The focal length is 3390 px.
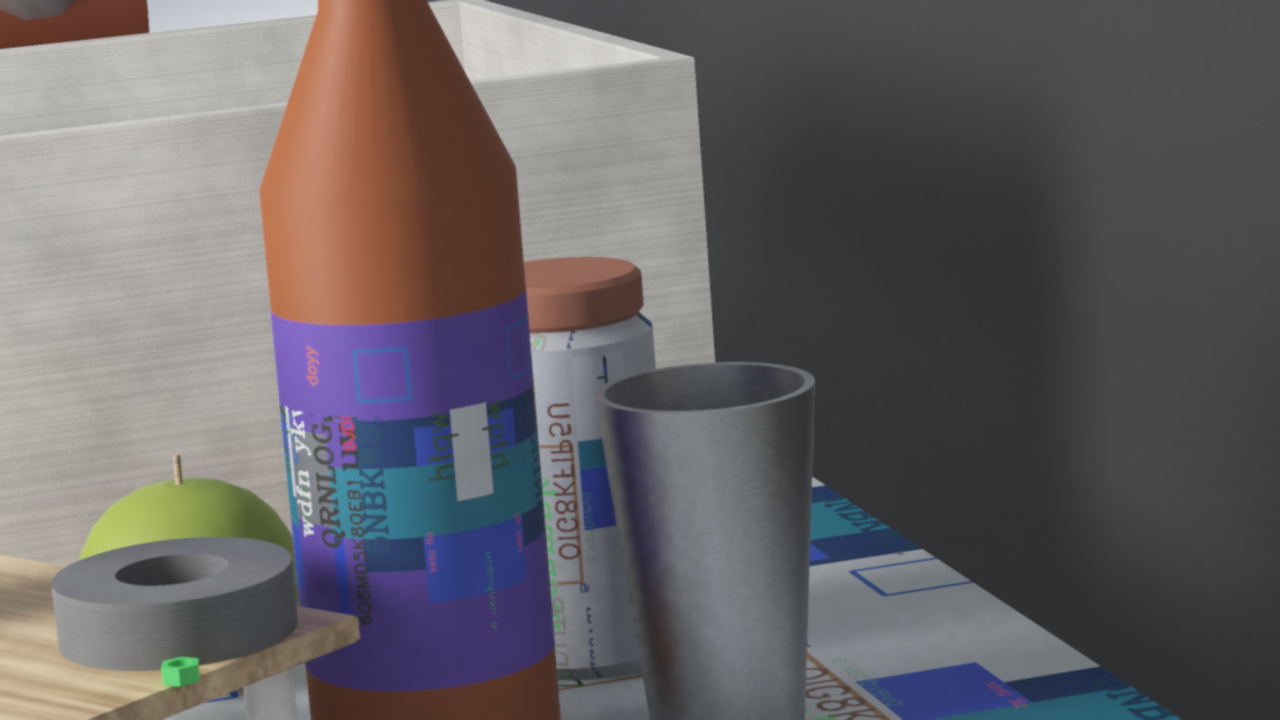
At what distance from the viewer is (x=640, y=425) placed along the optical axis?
1008 millimetres

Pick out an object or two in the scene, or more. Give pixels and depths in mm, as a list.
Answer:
- nut (180,671): 912 mm

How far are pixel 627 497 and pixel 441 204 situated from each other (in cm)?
11.5

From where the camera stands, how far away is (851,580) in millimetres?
1214

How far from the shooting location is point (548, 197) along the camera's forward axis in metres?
1.328

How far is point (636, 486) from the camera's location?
1.016 m

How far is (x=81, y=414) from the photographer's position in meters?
1.280

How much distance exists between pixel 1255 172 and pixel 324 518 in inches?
17.99

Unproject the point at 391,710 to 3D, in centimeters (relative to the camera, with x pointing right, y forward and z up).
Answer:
(-7.3, 99.6, -10.3)

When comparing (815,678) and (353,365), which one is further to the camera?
(815,678)

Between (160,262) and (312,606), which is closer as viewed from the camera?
(312,606)

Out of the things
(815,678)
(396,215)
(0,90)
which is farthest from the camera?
(0,90)

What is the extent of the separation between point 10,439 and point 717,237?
30.11 inches

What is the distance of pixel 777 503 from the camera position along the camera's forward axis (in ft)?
3.331

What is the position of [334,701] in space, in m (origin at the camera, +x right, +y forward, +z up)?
(-0.091, 1.006, -0.101)

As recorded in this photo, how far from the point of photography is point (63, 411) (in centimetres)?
127.8

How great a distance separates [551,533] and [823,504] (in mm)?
235

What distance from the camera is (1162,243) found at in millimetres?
1379
